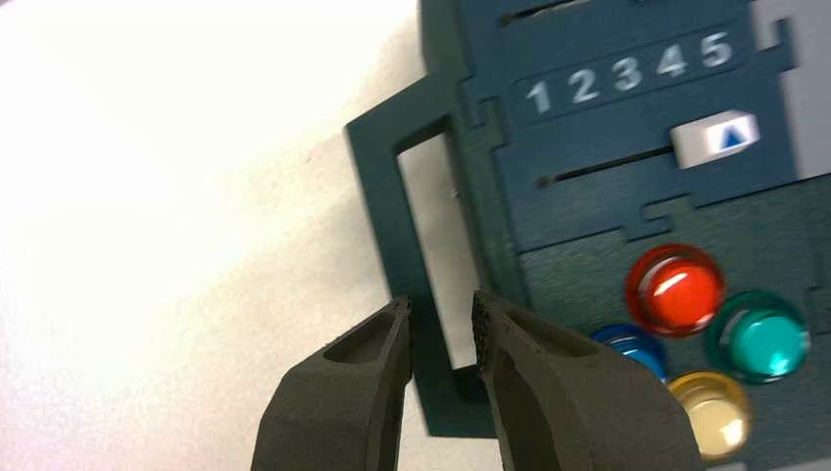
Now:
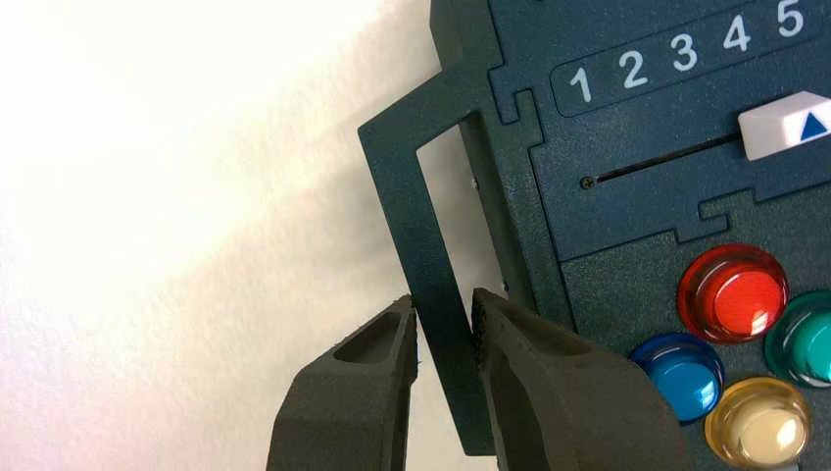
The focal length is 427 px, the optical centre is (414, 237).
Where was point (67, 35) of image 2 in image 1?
[130, 149]
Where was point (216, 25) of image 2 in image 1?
[257, 143]
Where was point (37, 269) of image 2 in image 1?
[79, 349]
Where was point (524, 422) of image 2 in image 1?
on the gripper
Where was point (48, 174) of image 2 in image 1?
[100, 264]
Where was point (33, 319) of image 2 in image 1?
[69, 395]
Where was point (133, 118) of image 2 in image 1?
[179, 219]
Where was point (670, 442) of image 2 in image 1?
on the gripper
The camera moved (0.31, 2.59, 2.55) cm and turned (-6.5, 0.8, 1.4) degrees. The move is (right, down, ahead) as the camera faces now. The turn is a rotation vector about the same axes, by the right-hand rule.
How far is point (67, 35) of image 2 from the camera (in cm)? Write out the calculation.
Same point in image 1: (130, 149)
Lens distortion: small
Corrected for the turn = (130, 149) rotated by (6.5, -0.8, -1.4) degrees = (110, 103)
Disparity in y = 103 − 35 = 68 px
Pixels from centre = 103 − 237 = -134 px
Depth = (focal length × move down − pixels from centre × move ahead) / disparity = (427 × 2.59 − (-134) × 2.55) / 68 = (1105.93 − (-341.7)) / 68 = 1447.63 / 68 = 21.3 cm
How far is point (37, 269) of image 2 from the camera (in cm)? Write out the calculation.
Same point in image 1: (79, 349)
Lens distortion: small
Corrected for the turn = (79, 349) rotated by (6.5, -0.8, -1.4) degrees = (80, 307)
Disparity in x = 80 − 37 = 43 px
Pixels from centre = 80 − 414 = -334 px
Depth = (focal length × move right − pixels from centre × move ahead) / disparity = (427 × 0.31 − (-334) × 2.55) / 43 = (132.37 − (-851.7)) / 43 = 984.07 / 43 = 22.9 cm
